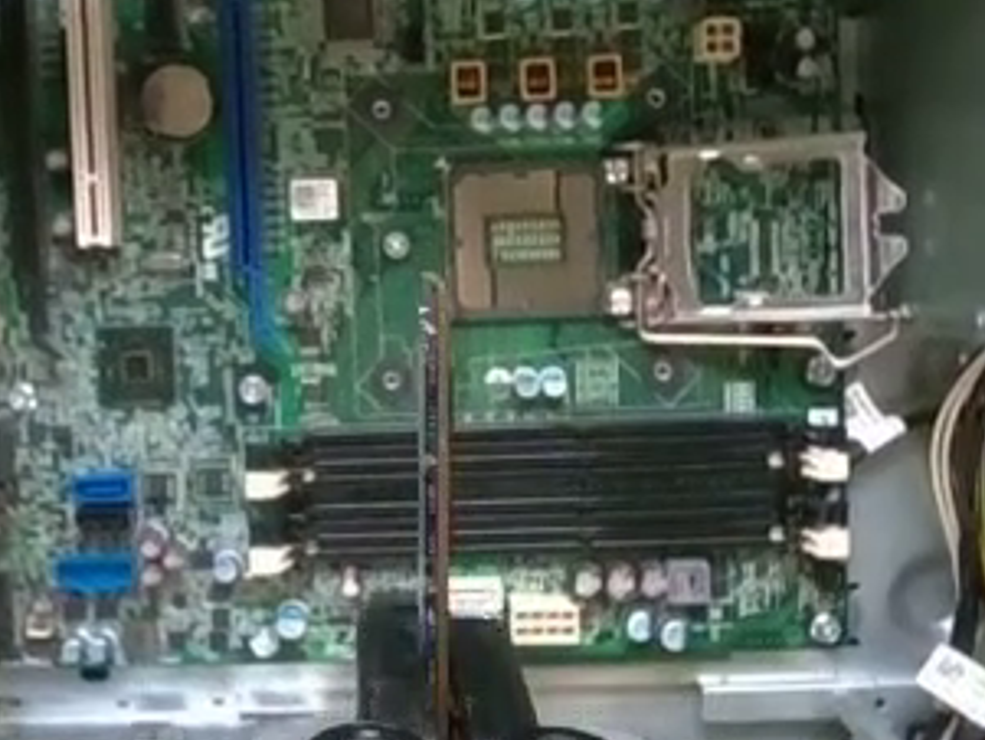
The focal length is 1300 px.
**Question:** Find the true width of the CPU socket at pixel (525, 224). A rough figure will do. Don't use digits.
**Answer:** four centimetres

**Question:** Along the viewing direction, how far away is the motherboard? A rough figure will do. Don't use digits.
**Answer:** thirty-six centimetres

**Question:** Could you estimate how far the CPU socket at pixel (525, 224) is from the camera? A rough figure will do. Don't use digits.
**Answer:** thirty-six centimetres

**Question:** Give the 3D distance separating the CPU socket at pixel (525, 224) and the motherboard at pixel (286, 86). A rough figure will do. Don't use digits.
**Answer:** eight centimetres

